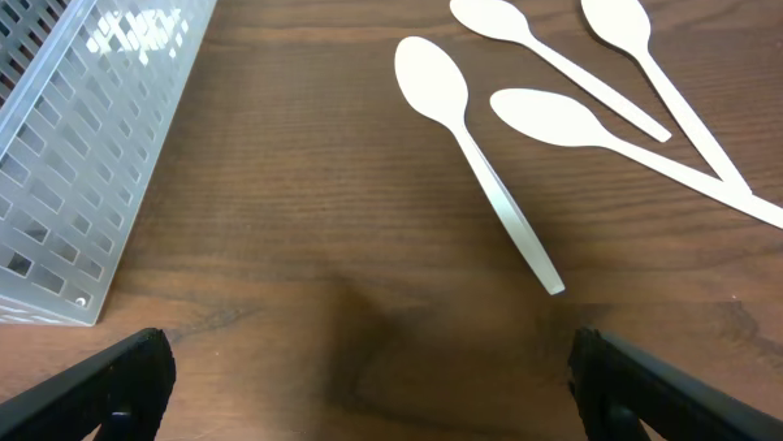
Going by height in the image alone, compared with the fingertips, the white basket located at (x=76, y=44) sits higher.
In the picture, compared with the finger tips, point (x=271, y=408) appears lower.
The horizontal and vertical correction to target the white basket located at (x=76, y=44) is 12 centimeters left and 6 centimeters up.
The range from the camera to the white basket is 18 centimeters.
